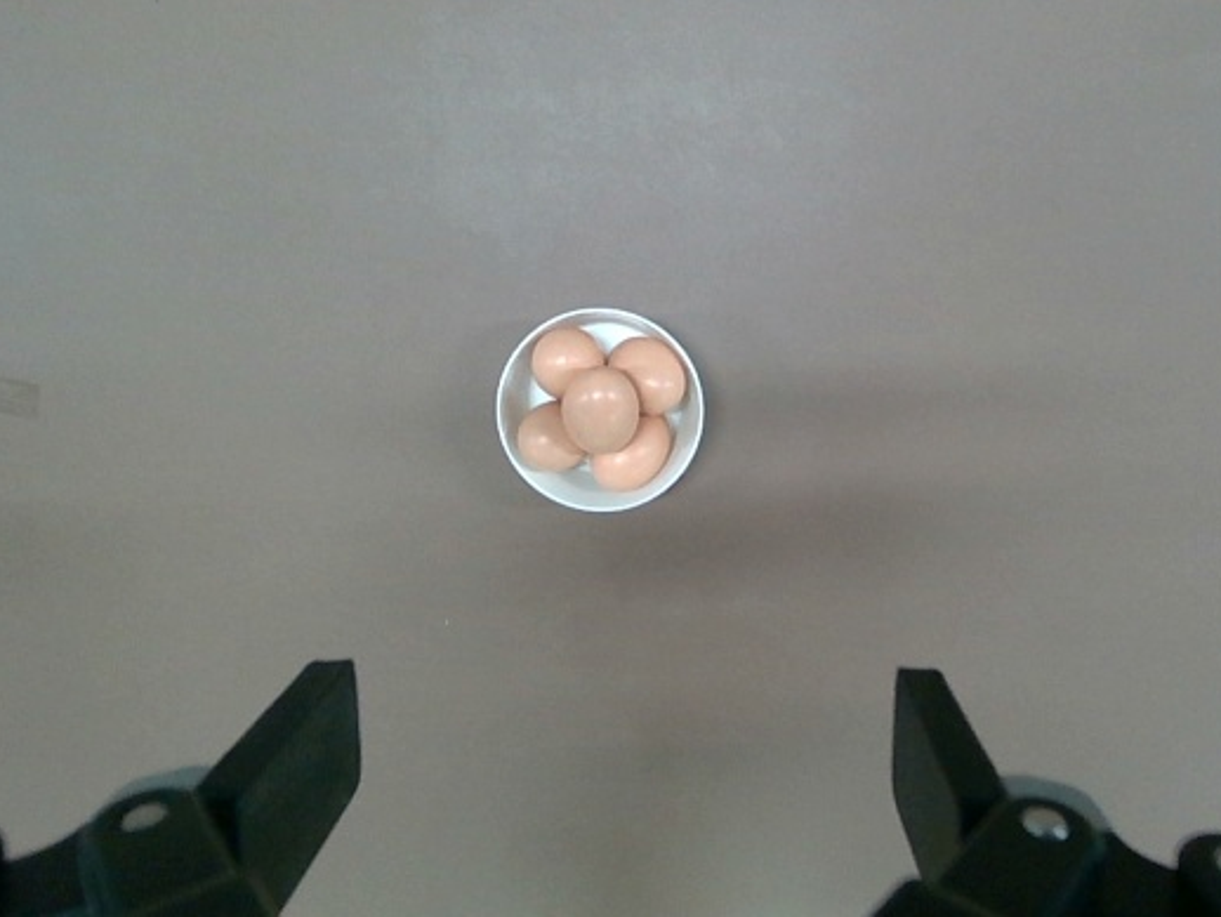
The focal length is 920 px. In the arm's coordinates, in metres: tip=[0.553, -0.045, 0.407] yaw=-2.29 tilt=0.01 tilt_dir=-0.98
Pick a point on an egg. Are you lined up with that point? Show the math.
Egg: at (602, 408)
Where the gripper would land: (667, 396)
Gap right in the image ≈ -0.035 m
Gap up in the image ≈ -0.003 m
Image right, in the arm's axes = (cos(yaw), sin(yaw)) = (cos(-2.29), sin(-2.29)) = (-0.659, -0.752)
Image up, in the arm's axes = (-sin(yaw), cos(yaw)) = (0.752, -0.659)
Move = gap right × image right + gap up × image up = -0.035 × (-0.659, -0.752) + (-0.003) × (0.752, -0.659) = (0.021, 0.028) m
Target = tip + move = (0.553, -0.045) + (0.021, 0.028) = (0.574, -0.017) m
Length of the move = √(0.021² + 0.028²) = 0.035 m
Lined up (within 0.02 m)? 0.035 ≥ 0.02, so no
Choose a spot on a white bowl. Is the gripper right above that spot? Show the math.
White bowl: at (611, 326)
Where the gripper would land: (667, 396)
Gap right in the image ≈ -0.033 m
Gap up in the image ≈ 0.038 m
Image right, in the arm's axes = (cos(yaw), sin(yaw)) = (cos(-2.29), sin(-2.29)) = (-0.659, -0.752)
Image up, in the arm's axes = (-sin(yaw), cos(yaw)) = (0.752, -0.659)
Move = gap right × image right + gap up × image up = -0.033 × (-0.659, -0.752) + 0.038 × (0.752, -0.659) = (0.050, 0.000) m
Target = tip + move = (0.553, -0.045) + (0.050, 0.000) = (0.603, -0.045) m
Length of the move = √(0.050² + 0.000²) = 0.050 m
Lined up (within 0.02 m)? 0.050 ≥ 0.02, so no
